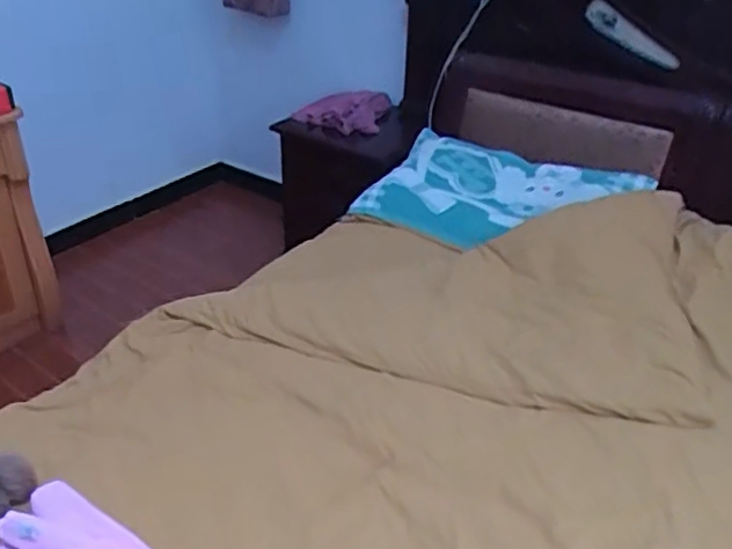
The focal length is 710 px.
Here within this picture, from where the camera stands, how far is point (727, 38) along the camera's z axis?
166.8 cm

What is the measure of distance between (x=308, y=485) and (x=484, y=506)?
28.8 cm

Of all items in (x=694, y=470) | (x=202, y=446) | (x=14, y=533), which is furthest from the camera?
(x=202, y=446)

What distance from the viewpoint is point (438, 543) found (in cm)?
103.1

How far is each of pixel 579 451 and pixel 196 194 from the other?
1.862 m

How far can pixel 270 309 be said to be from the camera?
4.754 feet

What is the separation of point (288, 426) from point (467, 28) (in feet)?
3.912

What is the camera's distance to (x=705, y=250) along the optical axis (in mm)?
1499

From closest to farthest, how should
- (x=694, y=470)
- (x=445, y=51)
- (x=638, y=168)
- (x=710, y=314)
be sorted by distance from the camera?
(x=694, y=470), (x=710, y=314), (x=638, y=168), (x=445, y=51)

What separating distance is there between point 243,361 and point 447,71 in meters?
1.032

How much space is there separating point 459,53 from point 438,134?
0.720 ft

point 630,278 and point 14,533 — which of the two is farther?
point 630,278

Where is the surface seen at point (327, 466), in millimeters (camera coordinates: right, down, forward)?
(-65, 321, 1190)

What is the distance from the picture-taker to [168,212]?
2638mm

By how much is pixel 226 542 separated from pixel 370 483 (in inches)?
9.62

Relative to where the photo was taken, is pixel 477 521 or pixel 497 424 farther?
pixel 497 424

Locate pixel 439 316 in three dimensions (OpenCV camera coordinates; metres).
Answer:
(0.147, 0.085, 1.443)

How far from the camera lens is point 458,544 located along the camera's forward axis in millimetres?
1024

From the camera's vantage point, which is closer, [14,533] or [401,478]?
[14,533]

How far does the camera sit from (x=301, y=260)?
65.62 inches

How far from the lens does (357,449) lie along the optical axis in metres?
1.207

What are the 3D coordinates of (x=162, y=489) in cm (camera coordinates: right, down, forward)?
(-34.8, 36.7, 120.2)

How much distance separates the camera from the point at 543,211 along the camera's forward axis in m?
1.690
